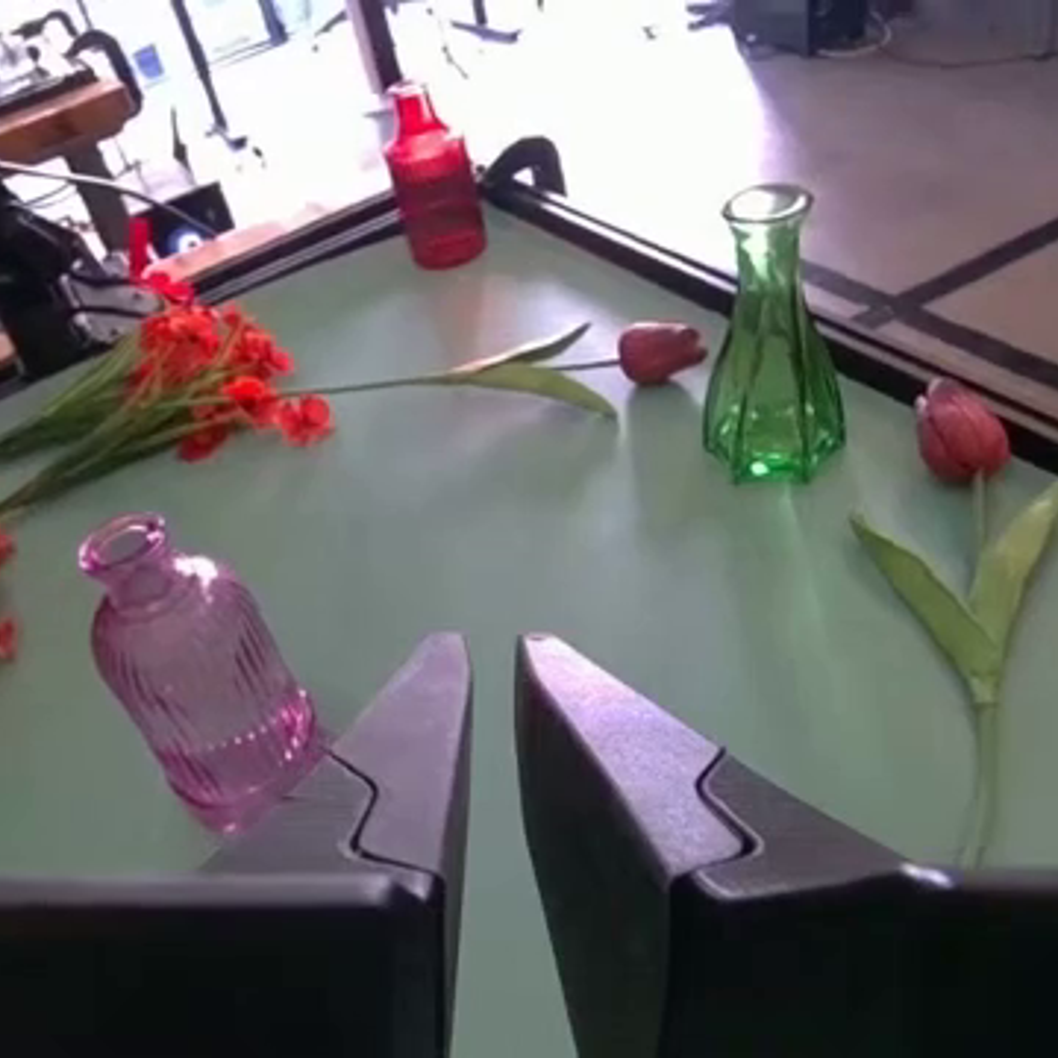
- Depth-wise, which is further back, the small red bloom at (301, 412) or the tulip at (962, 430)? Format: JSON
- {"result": "small red bloom"}
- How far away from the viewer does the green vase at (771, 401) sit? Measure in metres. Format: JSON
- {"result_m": 0.429}
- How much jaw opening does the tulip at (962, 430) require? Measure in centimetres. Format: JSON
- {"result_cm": 4.1}
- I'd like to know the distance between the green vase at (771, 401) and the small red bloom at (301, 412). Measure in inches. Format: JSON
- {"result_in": 10.5}
